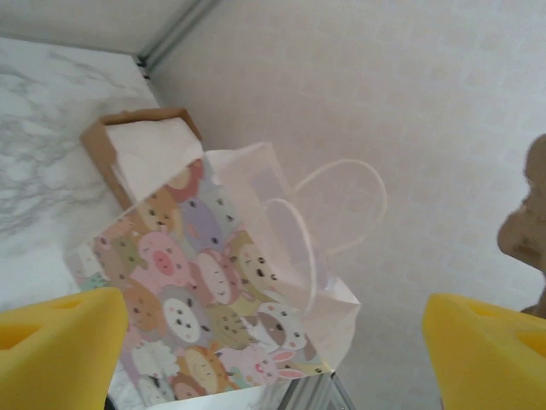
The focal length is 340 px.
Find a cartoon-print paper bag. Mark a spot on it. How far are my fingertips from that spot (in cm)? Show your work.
Where the fingertips would meet: at (275, 307), depth ≈ 9.5 cm
Cartoon-print paper bag: at (207, 333), depth ≈ 32.6 cm
Ahead = object depth - fingertip depth = 32.6 - 9.5 = 23.1 cm
Right of the fingertips ≈ -6.4 cm
Down from the fingertips ≈ 9.7 cm
Distance = √(ahead² + right² + down²) = √(23.1² + (-6.4)² + 9.7²) = 25.9 cm
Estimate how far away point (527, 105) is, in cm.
47.9
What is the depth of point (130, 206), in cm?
48.7
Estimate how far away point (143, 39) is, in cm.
67.0
